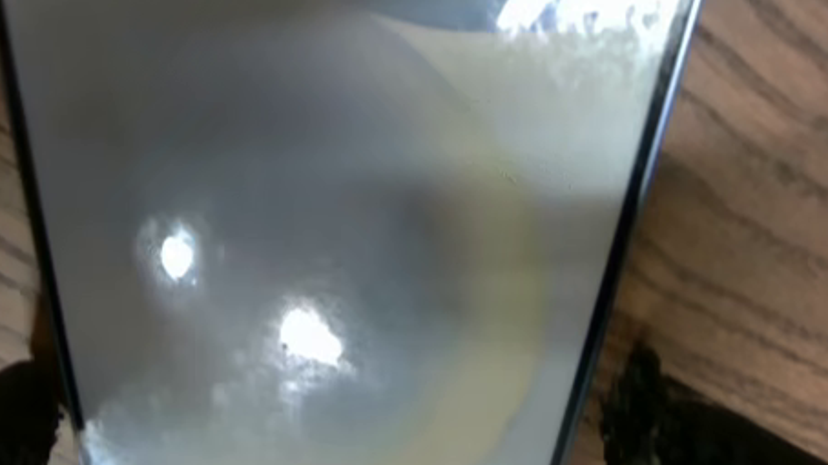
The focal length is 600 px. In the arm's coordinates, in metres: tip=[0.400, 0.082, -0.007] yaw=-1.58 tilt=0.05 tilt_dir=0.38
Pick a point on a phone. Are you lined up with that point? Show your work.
Phone: at (343, 50)
Going straight down, the gripper lands at: (336, 396)
Offset right in the image ≈ 0.000 m
Offset up in the image ≈ 0.055 m
Image right, in the arm's axes = (cos(yaw), sin(yaw)) = (cos(-1.58), sin(-1.58)) = (-0.009, -1.000)
Image up, in the arm's axes = (-sin(yaw), cos(yaw)) = (1.000, -0.009)
Move = offset right × image right + offset up × image up = 0.000 × (-0.009, -1.000) + 0.055 × (1.000, -0.009) = (0.055, 0.000) m
New position = tip + move = (0.400, 0.082) + (0.055, 0.000) = (0.455, 0.082) m
Distance to move = √(0.055² + 0.000²) = 0.055 m
Lined up (within 0.02 m)? 0.055 ≥ 0.02, so no
